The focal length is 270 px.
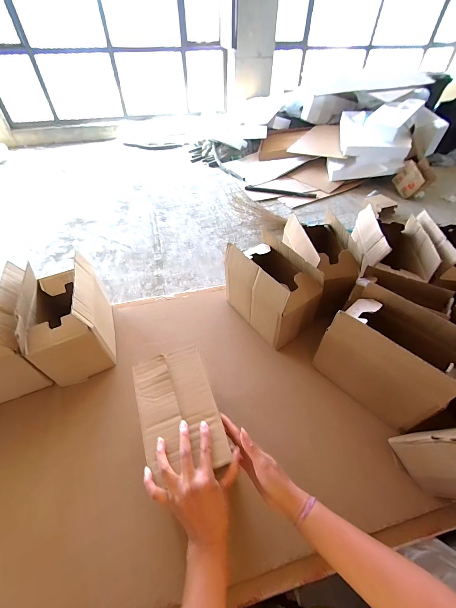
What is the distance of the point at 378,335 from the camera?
475 millimetres

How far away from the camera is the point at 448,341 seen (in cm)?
51.3

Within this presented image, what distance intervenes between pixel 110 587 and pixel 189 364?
0.445m

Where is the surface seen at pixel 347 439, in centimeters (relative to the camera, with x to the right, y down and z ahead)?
(26.7, 30.1, 59.0)

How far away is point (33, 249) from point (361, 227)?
2454mm

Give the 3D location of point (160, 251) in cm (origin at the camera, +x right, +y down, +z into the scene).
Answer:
(-56.1, -44.1, 221.7)

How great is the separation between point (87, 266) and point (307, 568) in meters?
0.742

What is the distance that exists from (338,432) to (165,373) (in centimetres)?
41.6

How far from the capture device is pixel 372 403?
0.561 m

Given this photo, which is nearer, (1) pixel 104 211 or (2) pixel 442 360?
(2) pixel 442 360

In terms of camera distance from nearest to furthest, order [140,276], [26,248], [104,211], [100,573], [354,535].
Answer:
1. [354,535]
2. [100,573]
3. [140,276]
4. [26,248]
5. [104,211]

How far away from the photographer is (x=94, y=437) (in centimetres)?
60.5

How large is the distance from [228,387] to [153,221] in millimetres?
2140

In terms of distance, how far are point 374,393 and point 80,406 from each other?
0.660 metres

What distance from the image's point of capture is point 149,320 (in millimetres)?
775

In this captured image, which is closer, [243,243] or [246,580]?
[246,580]

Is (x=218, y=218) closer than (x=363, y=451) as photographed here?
No

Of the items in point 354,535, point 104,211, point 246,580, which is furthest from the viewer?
point 104,211

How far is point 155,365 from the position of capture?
0.513m

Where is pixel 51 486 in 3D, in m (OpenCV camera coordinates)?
(-0.358, 0.369, 0.536)

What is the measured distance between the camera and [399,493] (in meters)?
0.515

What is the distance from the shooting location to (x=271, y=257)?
0.695 m

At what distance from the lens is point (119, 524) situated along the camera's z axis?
55.7 cm
